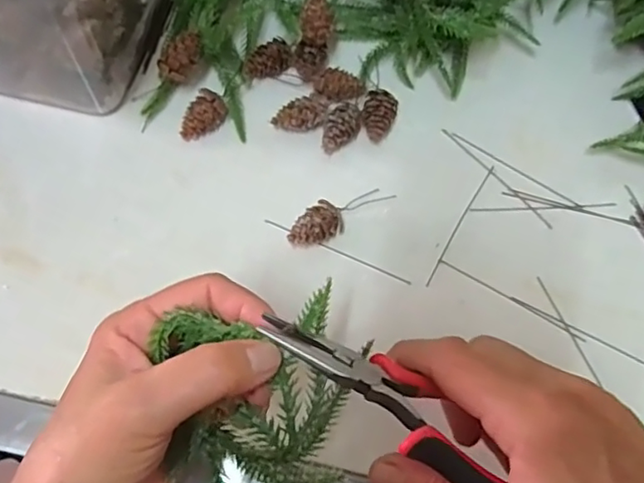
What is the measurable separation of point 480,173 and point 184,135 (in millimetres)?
202

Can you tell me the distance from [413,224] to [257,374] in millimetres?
198

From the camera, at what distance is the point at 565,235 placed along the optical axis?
0.395 m

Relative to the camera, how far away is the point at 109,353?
23.8 centimetres

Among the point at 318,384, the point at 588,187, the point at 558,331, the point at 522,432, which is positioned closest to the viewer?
the point at 522,432

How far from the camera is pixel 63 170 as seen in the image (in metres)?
0.402

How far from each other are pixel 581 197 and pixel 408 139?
0.401 ft

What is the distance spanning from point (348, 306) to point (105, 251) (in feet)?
0.510

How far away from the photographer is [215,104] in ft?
1.302

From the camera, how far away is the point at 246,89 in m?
0.427

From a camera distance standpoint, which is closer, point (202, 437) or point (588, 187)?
point (202, 437)

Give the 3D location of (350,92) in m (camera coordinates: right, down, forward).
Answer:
(0.020, -0.102, 0.412)

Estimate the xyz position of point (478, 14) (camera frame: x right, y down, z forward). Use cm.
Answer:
(10.1, -14.7, 39.0)

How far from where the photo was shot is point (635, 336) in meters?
0.371

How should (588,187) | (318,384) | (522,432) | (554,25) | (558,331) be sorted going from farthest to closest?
(554,25), (588,187), (558,331), (318,384), (522,432)

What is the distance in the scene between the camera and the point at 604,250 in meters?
0.391

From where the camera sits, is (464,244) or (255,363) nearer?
(255,363)

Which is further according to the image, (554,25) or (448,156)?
(554,25)

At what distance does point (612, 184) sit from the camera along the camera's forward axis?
0.410 meters

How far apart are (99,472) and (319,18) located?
12.00 inches

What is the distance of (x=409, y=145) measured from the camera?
41.8 cm

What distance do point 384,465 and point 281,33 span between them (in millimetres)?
325

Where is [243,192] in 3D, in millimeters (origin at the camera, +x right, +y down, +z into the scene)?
(-52, -32, 397)
